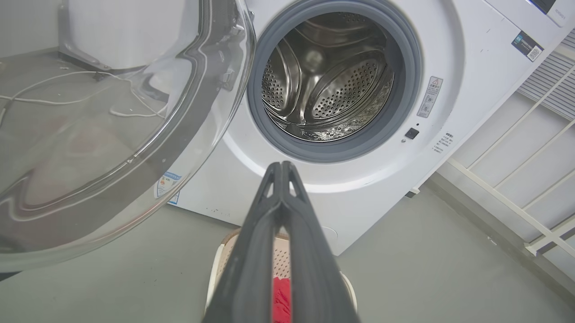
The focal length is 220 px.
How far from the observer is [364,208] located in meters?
0.598

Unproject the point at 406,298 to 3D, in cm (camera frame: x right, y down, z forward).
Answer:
(41.9, 50.0, 74.4)

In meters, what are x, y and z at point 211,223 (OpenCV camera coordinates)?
(-0.225, 0.203, 0.658)

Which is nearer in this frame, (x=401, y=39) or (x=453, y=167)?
(x=401, y=39)

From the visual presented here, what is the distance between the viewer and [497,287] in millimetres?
1001

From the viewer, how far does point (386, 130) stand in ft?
1.609

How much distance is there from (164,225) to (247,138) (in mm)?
347

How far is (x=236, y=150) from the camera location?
517 mm

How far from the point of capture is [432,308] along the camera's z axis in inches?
29.53

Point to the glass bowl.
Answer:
(99,117)

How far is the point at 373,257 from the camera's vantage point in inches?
32.94

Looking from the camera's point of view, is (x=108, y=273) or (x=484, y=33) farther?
(x=108, y=273)

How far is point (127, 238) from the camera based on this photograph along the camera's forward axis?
0.529 metres

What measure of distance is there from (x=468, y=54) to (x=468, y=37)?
3.0 cm

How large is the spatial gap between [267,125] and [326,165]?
17.6cm

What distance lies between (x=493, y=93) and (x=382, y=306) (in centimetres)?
67.3

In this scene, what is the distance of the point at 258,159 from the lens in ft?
1.766

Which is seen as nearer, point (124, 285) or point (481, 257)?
point (124, 285)
